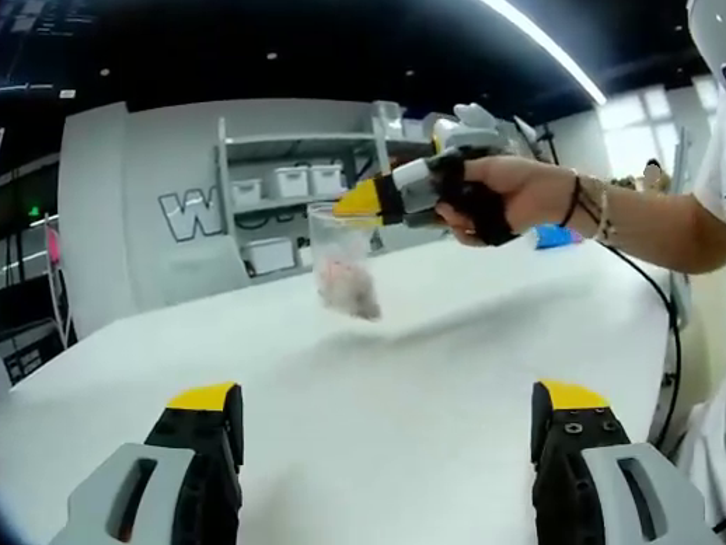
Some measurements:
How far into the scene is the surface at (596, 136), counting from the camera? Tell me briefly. It's roughly 3.50m from the lens.
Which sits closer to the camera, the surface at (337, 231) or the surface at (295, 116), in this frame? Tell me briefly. Closer: the surface at (337, 231)
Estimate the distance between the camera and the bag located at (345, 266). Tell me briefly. About 0.28m.
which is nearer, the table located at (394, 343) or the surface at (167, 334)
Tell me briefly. Pretty sure it's the table located at (394, 343).
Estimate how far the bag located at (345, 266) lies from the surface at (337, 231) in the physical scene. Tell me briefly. ~0.03m
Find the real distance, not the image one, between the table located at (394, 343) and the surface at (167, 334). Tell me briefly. My estimate is 0.48m.
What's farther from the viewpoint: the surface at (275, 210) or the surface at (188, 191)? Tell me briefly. The more distant is the surface at (275, 210).
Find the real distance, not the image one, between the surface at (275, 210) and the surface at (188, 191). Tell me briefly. Roughly 0.93m.
